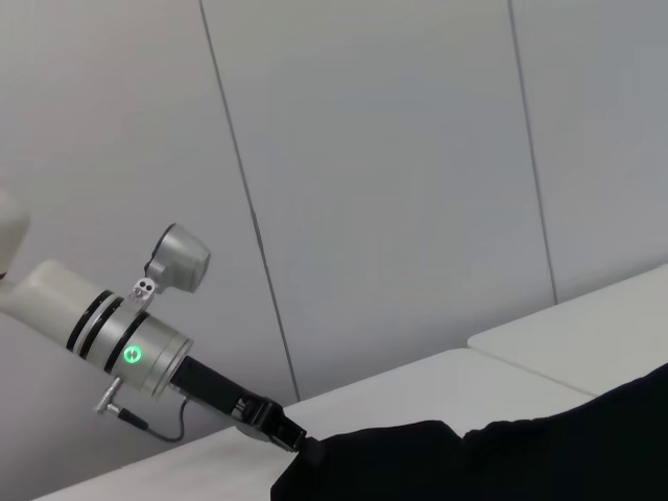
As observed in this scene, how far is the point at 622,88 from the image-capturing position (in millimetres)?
886

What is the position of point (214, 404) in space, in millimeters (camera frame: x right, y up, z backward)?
(-98, -119, -495)

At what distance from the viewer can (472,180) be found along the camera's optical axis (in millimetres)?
844

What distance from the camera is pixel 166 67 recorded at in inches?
28.28

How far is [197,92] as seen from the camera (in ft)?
2.401

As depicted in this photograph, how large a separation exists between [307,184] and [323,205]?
33 mm

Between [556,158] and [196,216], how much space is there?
49.2 centimetres

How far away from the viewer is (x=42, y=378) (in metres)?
0.715

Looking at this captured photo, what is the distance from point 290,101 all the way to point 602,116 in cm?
44.1

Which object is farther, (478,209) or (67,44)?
(478,209)

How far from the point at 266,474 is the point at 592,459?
11.13 inches

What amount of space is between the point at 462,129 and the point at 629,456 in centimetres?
47.7

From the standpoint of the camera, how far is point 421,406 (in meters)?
0.652

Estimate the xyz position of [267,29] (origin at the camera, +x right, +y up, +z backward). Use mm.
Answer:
(-84, 261, -744)

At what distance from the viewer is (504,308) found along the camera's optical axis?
2.908ft

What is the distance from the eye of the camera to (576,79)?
864 millimetres

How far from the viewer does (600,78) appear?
874mm

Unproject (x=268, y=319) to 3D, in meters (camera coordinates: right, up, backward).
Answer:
(-0.089, -0.085, -0.791)

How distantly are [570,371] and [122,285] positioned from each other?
1.651ft

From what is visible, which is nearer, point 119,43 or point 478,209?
point 119,43

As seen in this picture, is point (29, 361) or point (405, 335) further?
point (405, 335)
